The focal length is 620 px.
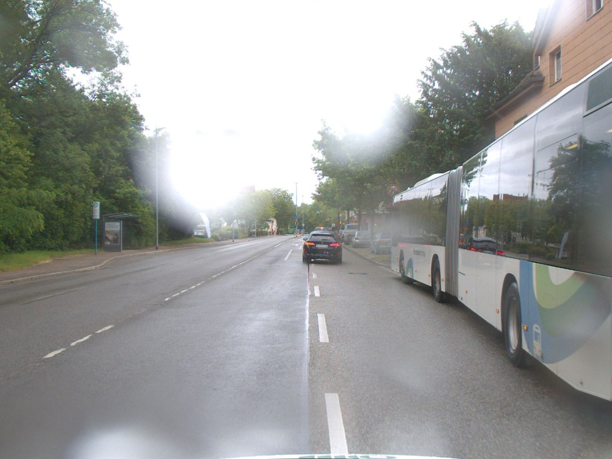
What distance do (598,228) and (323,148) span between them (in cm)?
4250

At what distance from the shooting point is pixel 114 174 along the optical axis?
53.4 metres

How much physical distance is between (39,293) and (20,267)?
1177 centimetres

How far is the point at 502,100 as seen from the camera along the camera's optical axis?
28.9 m

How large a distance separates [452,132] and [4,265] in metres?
19.4

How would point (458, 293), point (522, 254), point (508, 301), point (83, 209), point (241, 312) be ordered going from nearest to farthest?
point (522, 254) < point (508, 301) < point (241, 312) < point (458, 293) < point (83, 209)

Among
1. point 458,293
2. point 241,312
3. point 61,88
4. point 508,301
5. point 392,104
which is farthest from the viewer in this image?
point 61,88

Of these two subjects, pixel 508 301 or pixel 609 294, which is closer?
pixel 609 294

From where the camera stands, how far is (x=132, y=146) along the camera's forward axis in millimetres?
57540

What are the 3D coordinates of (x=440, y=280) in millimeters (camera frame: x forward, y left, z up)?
(13946, -3056, -1104)

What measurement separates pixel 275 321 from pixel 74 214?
34451mm

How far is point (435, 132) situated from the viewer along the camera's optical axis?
28.2m

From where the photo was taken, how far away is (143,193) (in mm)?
54317

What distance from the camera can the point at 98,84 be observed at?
41391 millimetres

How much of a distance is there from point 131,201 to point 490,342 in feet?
158

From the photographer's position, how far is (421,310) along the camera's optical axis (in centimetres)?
1184

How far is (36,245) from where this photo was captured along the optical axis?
1447 inches

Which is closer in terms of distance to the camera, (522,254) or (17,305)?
(522,254)

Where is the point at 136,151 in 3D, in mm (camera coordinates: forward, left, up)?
(57586, 15723, 6940)

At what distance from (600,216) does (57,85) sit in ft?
142

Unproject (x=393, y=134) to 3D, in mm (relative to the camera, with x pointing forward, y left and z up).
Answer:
(32124, -4534, 4733)

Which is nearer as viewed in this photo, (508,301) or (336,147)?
(508,301)

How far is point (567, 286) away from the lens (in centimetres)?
527
